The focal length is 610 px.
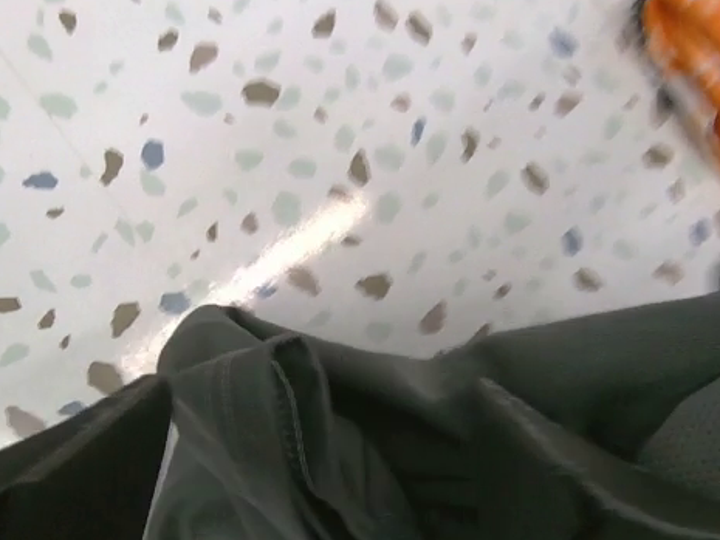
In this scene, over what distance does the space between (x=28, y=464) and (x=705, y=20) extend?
444 millimetres

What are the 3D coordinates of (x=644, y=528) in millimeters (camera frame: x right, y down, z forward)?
(30, 27, 62)

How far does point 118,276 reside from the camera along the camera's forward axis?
303 mm

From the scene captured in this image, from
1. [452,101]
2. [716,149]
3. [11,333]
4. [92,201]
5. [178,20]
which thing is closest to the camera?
[11,333]

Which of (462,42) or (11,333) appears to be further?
(462,42)

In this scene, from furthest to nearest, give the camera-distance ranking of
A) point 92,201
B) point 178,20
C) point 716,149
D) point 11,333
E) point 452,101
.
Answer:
point 716,149 → point 452,101 → point 178,20 → point 92,201 → point 11,333

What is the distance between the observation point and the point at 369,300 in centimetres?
33.5

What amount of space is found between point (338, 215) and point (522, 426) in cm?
24.5

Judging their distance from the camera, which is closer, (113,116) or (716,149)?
(113,116)

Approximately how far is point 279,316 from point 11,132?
16.6cm

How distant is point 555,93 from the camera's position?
400 mm

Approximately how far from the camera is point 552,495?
0.09 m

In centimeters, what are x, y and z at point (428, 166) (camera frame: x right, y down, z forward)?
(4.0, -6.2, 36.4)

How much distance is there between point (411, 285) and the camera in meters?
0.34

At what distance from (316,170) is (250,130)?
0.04 m

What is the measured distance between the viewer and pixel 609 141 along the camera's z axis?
15.88 inches

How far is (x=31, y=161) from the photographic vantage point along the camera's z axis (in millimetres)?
304

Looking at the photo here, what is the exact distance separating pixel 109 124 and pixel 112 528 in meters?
0.26

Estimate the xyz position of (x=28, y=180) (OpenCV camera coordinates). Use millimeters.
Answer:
(-168, -45, 302)

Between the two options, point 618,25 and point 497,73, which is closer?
point 497,73

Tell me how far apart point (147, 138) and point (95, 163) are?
30mm

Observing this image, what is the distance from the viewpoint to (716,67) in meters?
0.39

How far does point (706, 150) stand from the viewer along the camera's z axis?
42.3 cm
